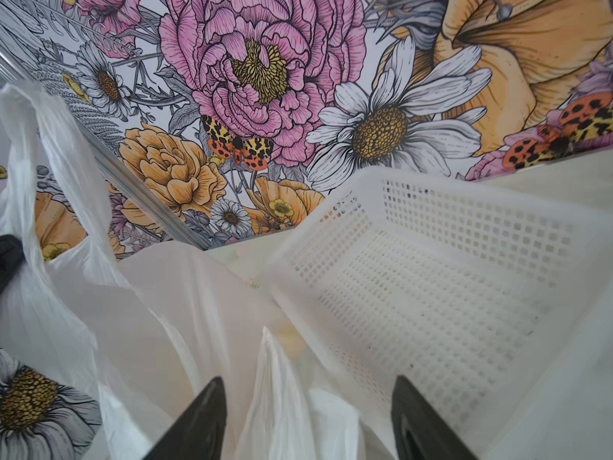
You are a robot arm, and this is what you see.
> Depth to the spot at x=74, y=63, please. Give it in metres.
0.525 metres.
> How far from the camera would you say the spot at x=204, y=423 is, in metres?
0.072 metres.
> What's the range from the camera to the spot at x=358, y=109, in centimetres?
45.1 centimetres.
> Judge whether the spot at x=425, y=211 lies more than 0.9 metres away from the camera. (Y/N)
N.
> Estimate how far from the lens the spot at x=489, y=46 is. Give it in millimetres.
356 millimetres.
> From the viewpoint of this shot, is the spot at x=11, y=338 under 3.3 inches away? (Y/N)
N.
